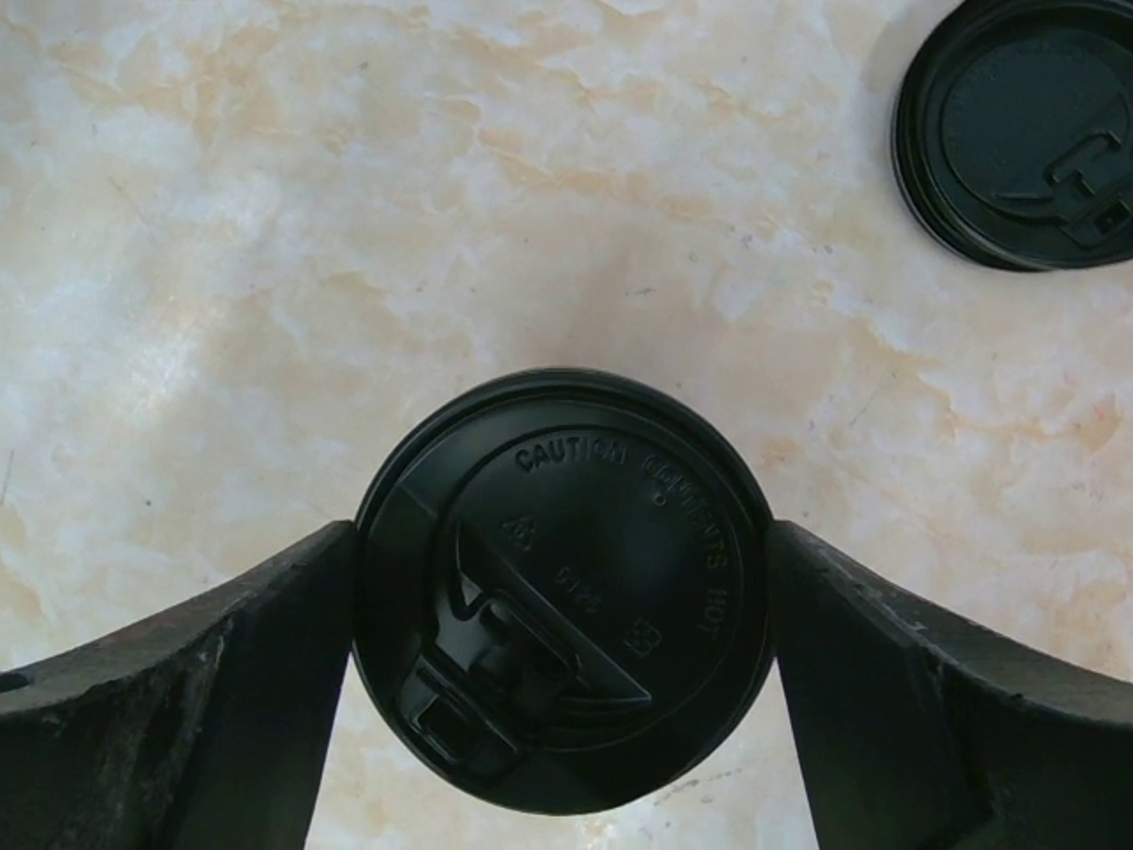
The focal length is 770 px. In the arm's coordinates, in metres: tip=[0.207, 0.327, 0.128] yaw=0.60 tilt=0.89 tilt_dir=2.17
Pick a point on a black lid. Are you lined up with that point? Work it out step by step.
Black lid: at (1075, 101)
Going straight down, the gripper lands at: (562, 535)
Gap right in the image ~ 0.160 m
Gap up in the image ~ 0.128 m
Image right, in the arm's axes = (cos(yaw), sin(yaw)) = (cos(0.60), sin(0.60)) = (0.825, 0.565)
Image up, in the arm's axes = (-sin(yaw), cos(yaw)) = (-0.565, 0.825)
Move = gap right * image right + gap up * image up = 0.160 * (0.825, 0.565) + 0.128 * (-0.565, 0.825) = (0.060, 0.196) m
New position = tip + move = (0.207, 0.327) + (0.060, 0.196) = (0.267, 0.523) m
Length of the move = sqrt(0.060**2 + 0.196**2) = 0.205 m
Lined up (within 0.02 m)? 0.205 >= 0.02, so no
